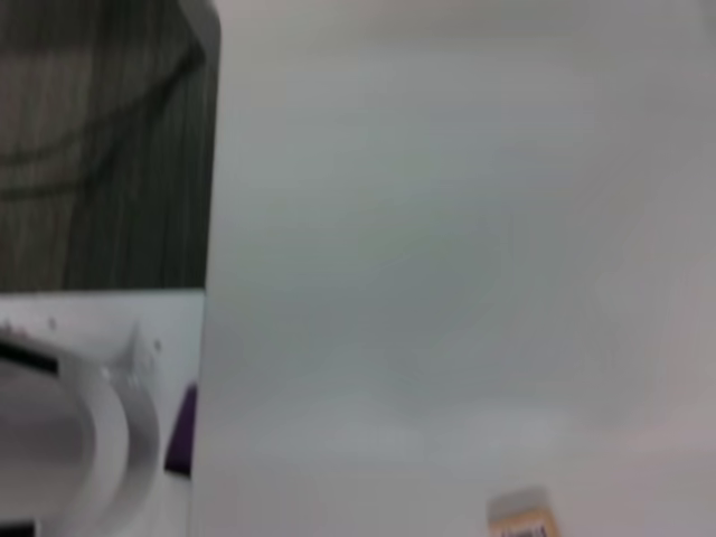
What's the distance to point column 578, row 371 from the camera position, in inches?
10.5 inches
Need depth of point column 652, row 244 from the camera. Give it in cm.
28.2 centimetres
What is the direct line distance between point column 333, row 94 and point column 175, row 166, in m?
0.971 metres
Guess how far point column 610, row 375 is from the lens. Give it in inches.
10.5 inches
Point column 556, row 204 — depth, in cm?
29.1 centimetres
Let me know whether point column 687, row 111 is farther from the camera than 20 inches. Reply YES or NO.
NO
